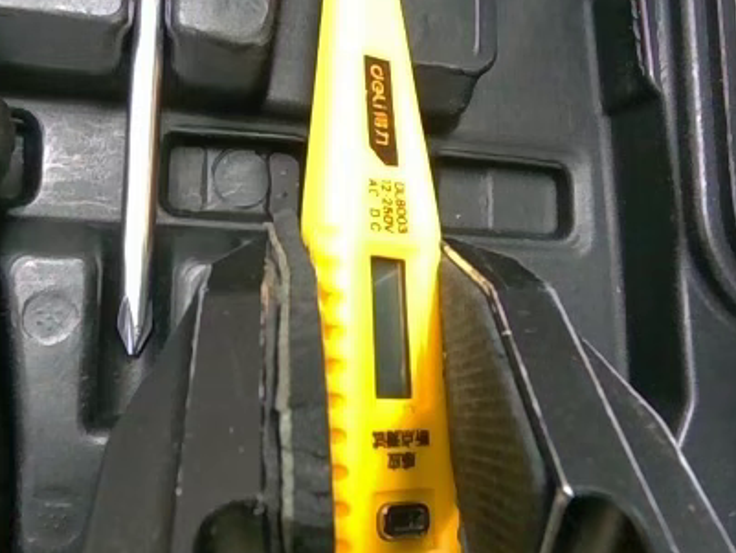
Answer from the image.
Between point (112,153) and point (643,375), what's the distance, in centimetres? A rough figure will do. roughly 10 centimetres
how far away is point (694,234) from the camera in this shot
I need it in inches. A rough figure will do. roughly 5 inches
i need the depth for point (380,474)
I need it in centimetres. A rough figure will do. roughly 8 centimetres
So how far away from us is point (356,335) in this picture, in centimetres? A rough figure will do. roughly 9 centimetres
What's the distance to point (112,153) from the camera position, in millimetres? roughly 102 millimetres
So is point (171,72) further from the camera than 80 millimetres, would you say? yes
